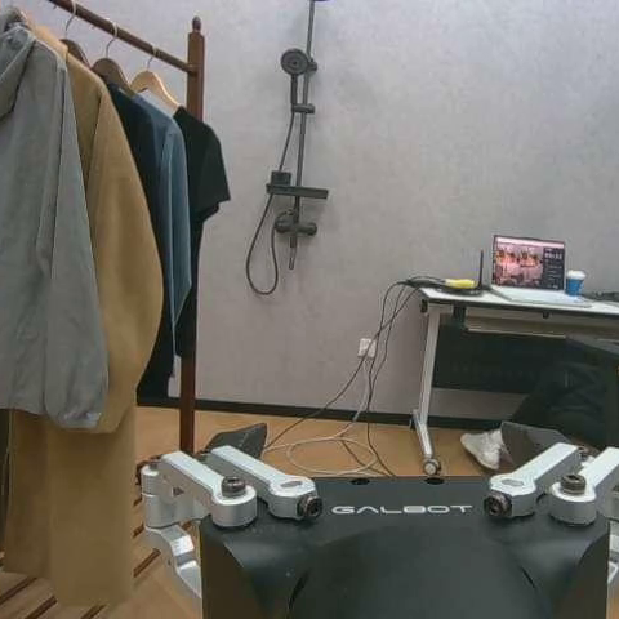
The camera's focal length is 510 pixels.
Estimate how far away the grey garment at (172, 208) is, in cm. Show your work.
Physical span ~ 41.4 cm
Endpoints: (156, 107), (186, 296)
Apparent span = sqrt((186 - 156)**2 + (296 - 107)**2) = 191 px
Distance = focal length * physical span / apparent span = 510 * 41.4 / 191 = 110.5 cm
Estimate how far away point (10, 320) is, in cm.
85.4
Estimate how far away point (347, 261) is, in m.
2.397
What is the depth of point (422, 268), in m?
2.419
